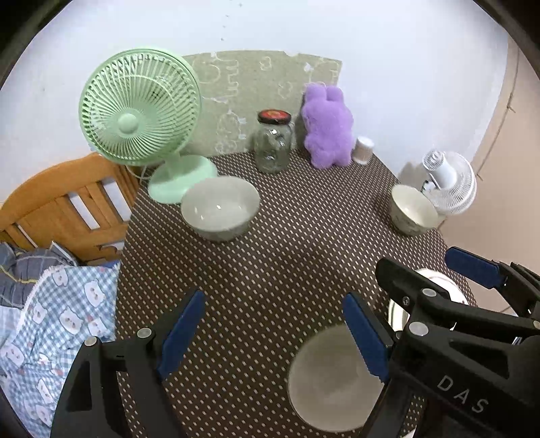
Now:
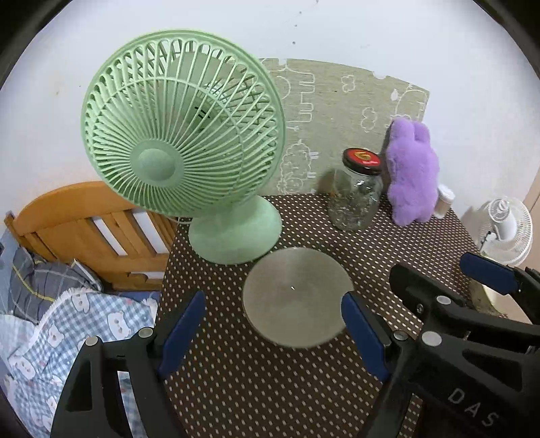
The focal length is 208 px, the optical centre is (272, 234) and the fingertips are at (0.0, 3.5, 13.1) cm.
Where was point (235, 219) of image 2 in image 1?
[180, 166]
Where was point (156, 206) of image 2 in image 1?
[125, 154]
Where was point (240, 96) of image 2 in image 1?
[174, 82]
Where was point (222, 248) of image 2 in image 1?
[172, 191]
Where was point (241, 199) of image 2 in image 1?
[179, 145]
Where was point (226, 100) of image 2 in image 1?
[167, 85]
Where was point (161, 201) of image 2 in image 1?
[129, 149]
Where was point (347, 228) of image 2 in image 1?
[269, 171]
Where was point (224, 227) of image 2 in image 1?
[173, 175]
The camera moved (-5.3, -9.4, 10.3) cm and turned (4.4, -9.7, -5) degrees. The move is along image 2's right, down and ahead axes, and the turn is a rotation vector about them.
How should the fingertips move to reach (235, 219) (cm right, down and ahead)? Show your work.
Match in image 1: (180, 166)
Lens distortion: too large to triangulate
Depth by eye ~ 35.0 cm
Right of the camera ~ -6.3 cm
Down from the camera ~ -2.7 cm
Offset = (right, down, depth) - fingertips = (-6.3, -2.7, 35.0) - (0.0, 3.5, 13.1) = (-6.3, -6.2, 21.9) cm
Between the fingers? no
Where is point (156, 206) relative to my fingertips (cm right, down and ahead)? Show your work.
Match in image 1: (125, 154)
Lens distortion: too large to triangulate
Depth by eye ~ 19.0 cm
Right of the camera ~ -12.0 cm
Down from the camera ~ -3.0 cm
Offset = (right, down, depth) - fingertips = (-12.0, -3.0, 19.0) - (0.0, 3.5, 13.1) = (-12.0, -6.5, 5.9) cm
Between the fingers? no
